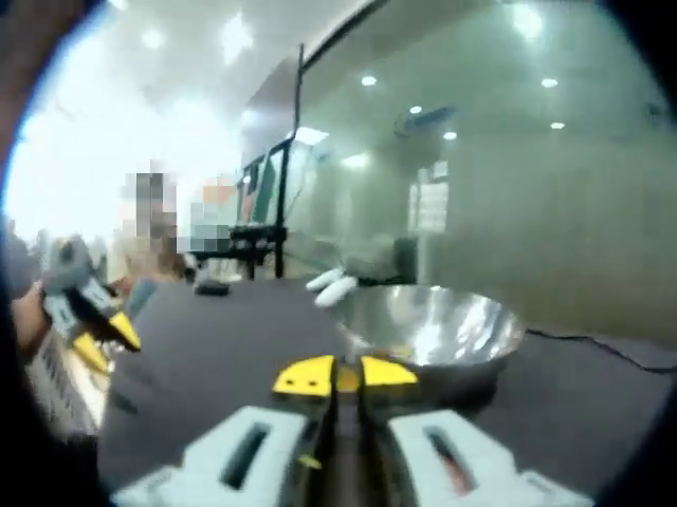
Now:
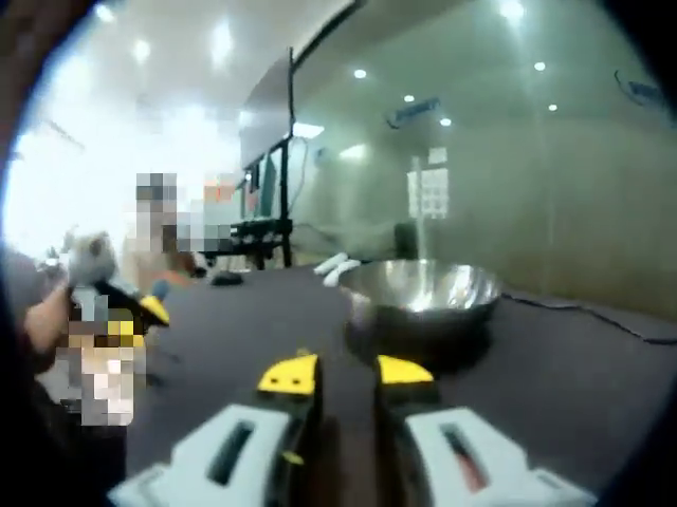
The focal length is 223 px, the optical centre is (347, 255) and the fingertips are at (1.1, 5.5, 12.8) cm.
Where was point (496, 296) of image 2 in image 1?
[515, 337]
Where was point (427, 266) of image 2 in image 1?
[437, 295]
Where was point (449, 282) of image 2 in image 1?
[459, 315]
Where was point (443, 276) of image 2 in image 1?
[454, 307]
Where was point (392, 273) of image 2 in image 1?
[396, 302]
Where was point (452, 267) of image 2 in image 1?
[464, 299]
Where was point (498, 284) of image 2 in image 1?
[519, 325]
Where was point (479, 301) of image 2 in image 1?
[495, 341]
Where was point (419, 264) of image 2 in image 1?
[428, 292]
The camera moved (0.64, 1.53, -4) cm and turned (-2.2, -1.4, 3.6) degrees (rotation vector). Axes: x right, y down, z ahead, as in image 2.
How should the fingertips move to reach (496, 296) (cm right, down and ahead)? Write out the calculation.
In image 1: (515, 337)
Lens distortion: too large to triangulate
Depth ≈ 18.8 cm
Right of the camera ≈ 15.2 cm
Down from the camera ≈ 4.2 cm
From the fingertips = (right, down, depth) − fingertips = (15.2, 4.2, 18.8) − (1.1, 5.5, 12.8) = (14.1, -1.3, 6.0) cm
Is that point where the fingertips would close? no
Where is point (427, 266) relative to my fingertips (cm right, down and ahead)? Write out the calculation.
In image 1: (437, 295)
Lens distortion: too large to triangulate
Depth ≈ 34.2 cm
Right of the camera ≈ 12.9 cm
Down from the camera ≈ 1.8 cm
From the fingertips = (right, down, depth) − fingertips = (12.9, 1.8, 34.2) − (1.1, 5.5, 12.8) = (11.8, -3.7, 21.4) cm
Is that point where the fingertips would close? no
